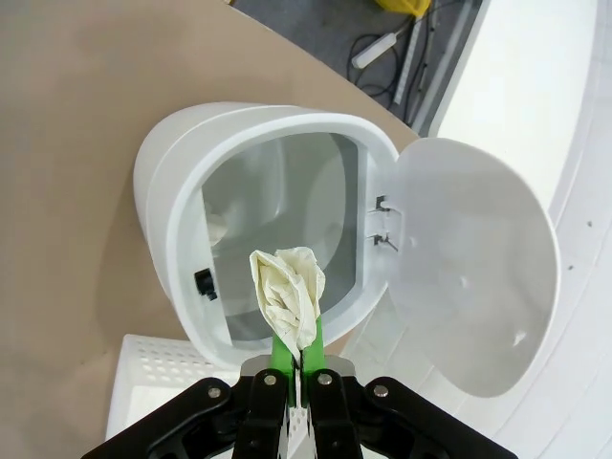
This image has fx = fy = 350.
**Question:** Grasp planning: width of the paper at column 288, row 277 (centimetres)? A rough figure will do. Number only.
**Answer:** 2

